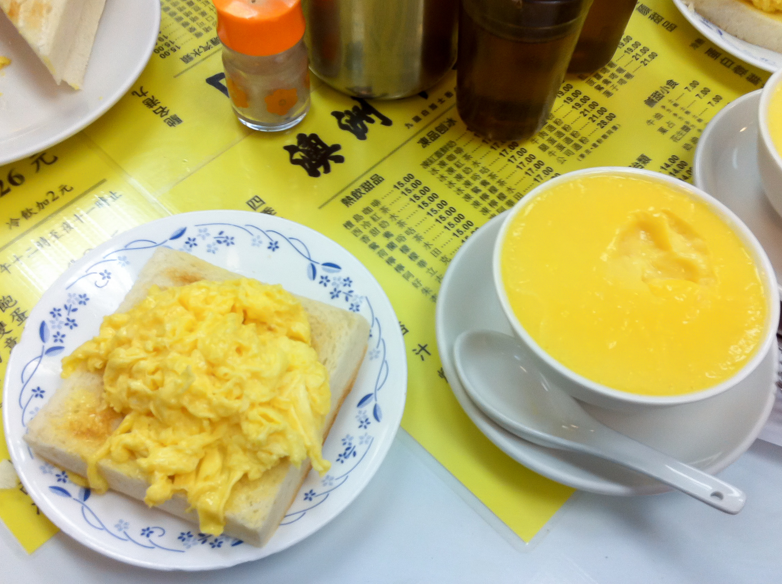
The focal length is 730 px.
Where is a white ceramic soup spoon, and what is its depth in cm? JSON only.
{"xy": [566, 417], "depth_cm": 31.1}
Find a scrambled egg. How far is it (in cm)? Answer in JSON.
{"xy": [208, 389], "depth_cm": 28.3}
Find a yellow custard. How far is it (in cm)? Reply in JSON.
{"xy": [634, 284], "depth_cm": 28.3}
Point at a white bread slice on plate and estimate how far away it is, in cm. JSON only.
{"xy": [97, 421], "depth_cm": 31.2}
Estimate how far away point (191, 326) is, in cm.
30.0
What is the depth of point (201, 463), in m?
0.290
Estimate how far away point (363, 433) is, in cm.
32.0
